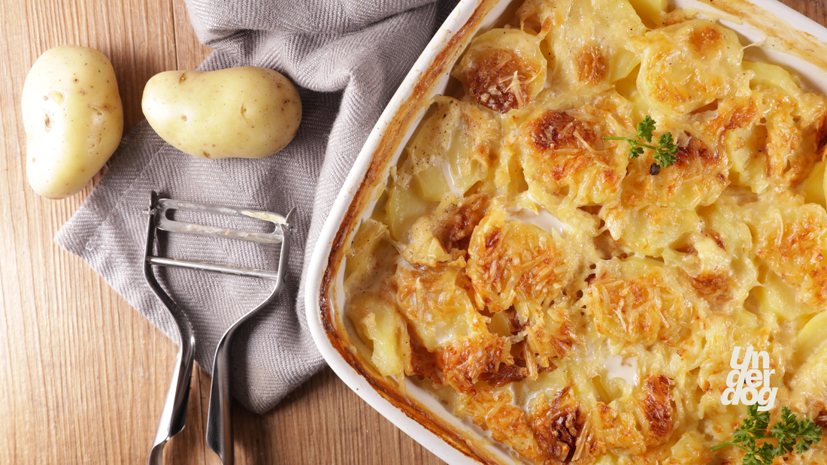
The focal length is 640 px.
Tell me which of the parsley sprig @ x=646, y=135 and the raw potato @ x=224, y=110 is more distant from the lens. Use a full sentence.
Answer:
Of the parsley sprig @ x=646, y=135 and the raw potato @ x=224, y=110, the one farther from the camera is the raw potato.
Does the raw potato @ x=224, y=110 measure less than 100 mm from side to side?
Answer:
Yes.
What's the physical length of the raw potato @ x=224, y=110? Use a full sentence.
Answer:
Measured end to end, the raw potato @ x=224, y=110 is approximately 77 mm.
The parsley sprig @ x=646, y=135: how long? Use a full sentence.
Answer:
The maximum extent of the parsley sprig @ x=646, y=135 is roughly 29 mm.
